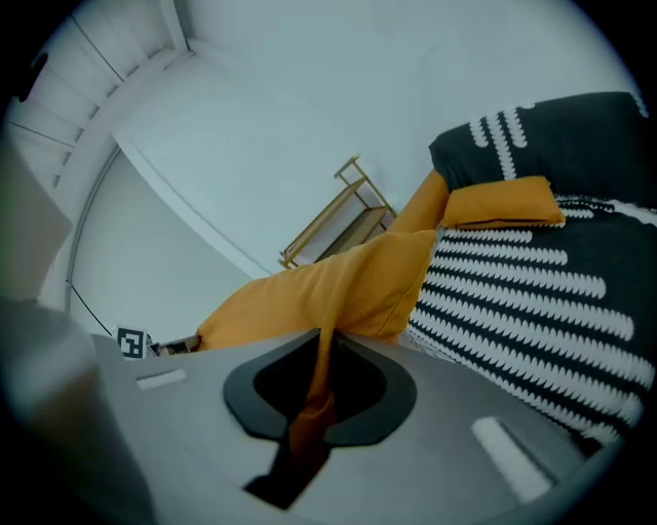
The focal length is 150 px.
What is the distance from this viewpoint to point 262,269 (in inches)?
38.83

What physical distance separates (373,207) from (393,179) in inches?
8.97

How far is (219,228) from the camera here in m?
0.863

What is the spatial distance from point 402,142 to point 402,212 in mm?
422

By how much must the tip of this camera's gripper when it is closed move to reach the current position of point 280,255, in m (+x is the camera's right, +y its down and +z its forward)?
(-0.311, -0.062, 0.905)

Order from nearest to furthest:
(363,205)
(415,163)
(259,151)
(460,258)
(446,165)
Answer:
(460,258) → (446,165) → (415,163) → (259,151) → (363,205)

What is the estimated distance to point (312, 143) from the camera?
0.936 meters

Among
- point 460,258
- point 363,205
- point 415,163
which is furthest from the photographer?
point 363,205

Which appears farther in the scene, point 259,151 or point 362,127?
point 259,151

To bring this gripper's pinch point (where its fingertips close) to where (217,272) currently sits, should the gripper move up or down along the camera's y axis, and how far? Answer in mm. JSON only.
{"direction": "down", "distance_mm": 62}

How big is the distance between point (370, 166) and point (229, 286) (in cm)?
134.7

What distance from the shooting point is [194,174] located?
74.5cm

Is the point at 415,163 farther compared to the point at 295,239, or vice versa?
the point at 295,239

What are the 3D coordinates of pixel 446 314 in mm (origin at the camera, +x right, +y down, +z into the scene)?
(324, 158, 353)

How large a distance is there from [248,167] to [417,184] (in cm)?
103.5

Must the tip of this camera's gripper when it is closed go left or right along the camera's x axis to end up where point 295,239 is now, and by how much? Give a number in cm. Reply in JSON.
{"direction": "left", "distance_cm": 21.7}

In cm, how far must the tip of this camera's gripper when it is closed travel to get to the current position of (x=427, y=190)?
64.6

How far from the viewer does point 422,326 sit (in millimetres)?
400

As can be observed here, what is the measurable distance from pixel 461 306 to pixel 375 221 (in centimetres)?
65.6

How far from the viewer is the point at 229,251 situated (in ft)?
2.946

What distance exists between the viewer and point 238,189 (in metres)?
0.858

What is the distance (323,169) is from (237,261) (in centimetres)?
85.6

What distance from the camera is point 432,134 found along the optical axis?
1.588ft

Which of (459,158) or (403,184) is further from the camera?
(403,184)

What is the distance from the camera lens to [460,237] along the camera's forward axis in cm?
43.9

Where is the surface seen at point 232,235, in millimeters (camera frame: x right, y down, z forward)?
(-614, -140, 899)

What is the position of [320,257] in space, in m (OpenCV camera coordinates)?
(-0.053, 0.005, 1.081)
